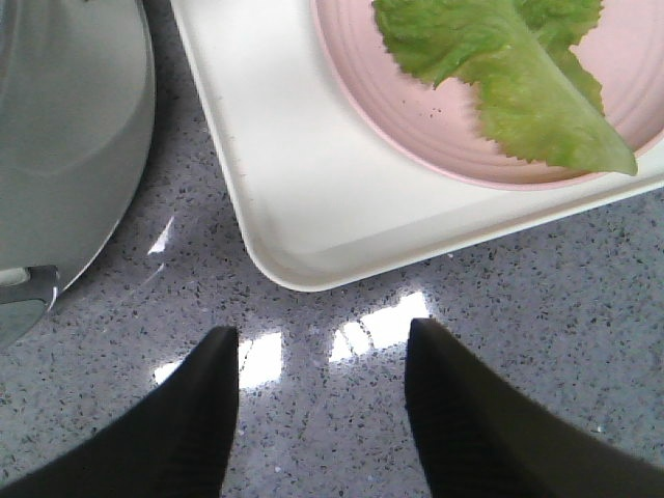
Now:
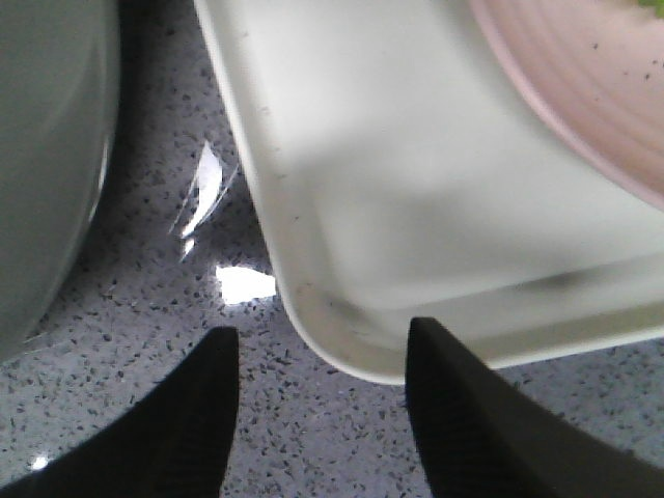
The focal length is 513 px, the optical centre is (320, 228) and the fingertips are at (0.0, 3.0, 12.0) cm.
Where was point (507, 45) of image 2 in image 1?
[356, 99]
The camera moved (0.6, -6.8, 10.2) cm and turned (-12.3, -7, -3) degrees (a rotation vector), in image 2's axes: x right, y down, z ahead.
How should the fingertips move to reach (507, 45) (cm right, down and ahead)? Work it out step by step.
Same point in image 1: (356, 99)
Lens distortion: small
With the camera's turn undone = (356, 99) rotated by (12.3, 7, 3) degrees = (436, -26)
Disparity in x = 436 - 507 = -71 px
Pixels from centre = 436 - 320 = 116 px
Depth = (focal length * move right - pixels from centre * move ahead) / disparity = (513 * 0.6 - 116 * 10.2) / (-71) = (307.8 - 1183.2) / (-71) = -875.4 / (-71) = 12.3 cm
Right of the camera = (x - centre x) * depth / focal length = (507 - 320) * 12.3 / 513 = 4.5 cm
Down from the camera = (y - centre y) * depth / focal length = (45 - 228) * 12.3 / 513 = -4.4 cm
Offset = (right, down, depth) - fingertips = (4.5, -4.4, 12.3) - (0.0, 3.0, 12.0) = (4.5, -7.4, 0.3) cm
Between the fingers? no
